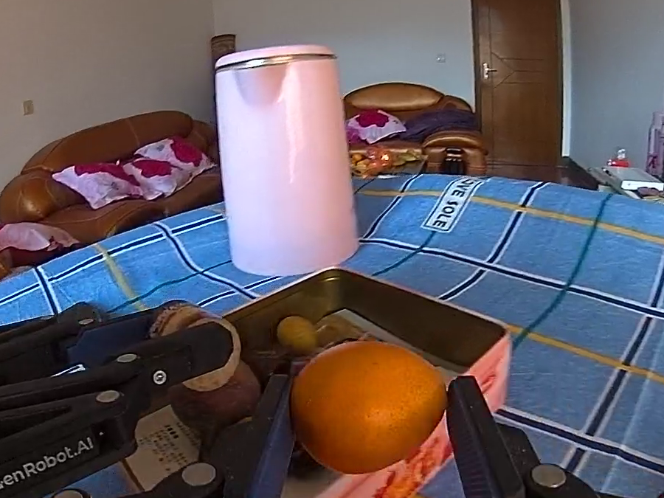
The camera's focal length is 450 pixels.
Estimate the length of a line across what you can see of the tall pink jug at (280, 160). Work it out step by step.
Actual size ~ 12.4 cm
Opposite edges: (221, 168), (347, 153)
Size in pixels = sqrt((347 - 221)**2 + (168 - 153)**2) = 127 px
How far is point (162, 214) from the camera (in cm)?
216.1
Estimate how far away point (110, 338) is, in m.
0.170
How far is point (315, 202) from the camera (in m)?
0.422
